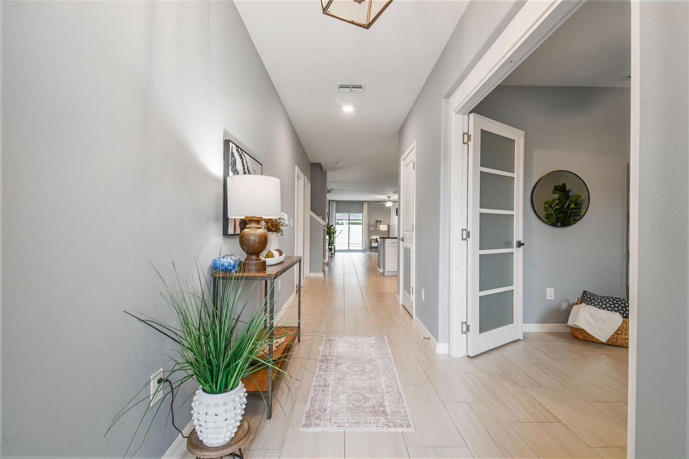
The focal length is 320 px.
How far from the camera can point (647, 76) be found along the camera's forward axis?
881mm

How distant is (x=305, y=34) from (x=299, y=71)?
589 mm

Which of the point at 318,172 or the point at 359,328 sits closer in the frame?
the point at 359,328

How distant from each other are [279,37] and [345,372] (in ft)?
8.32

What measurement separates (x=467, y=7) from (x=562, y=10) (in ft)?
3.10

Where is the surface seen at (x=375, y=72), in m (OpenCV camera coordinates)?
(0.29, -1.47, 2.95)

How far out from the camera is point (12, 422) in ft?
2.26

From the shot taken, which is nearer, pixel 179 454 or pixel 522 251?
pixel 179 454

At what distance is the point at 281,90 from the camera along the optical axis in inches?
132

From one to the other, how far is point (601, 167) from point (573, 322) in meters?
1.57

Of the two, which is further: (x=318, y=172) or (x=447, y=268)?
(x=318, y=172)

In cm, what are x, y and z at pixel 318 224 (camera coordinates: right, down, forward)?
(-56, -12, 691)

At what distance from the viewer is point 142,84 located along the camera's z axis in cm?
113

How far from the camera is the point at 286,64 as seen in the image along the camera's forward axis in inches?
111

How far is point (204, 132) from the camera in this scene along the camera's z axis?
1.66 meters

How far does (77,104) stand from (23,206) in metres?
0.32

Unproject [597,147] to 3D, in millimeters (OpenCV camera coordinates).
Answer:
(2540, -827, 3158)

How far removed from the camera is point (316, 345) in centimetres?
274

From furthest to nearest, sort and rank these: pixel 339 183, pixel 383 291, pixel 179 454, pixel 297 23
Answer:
pixel 339 183
pixel 383 291
pixel 297 23
pixel 179 454

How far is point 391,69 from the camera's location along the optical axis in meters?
2.91

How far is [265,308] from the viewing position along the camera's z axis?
7.64 ft

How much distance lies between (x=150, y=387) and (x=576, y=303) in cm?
360

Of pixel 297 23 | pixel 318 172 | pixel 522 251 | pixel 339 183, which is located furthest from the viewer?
pixel 339 183
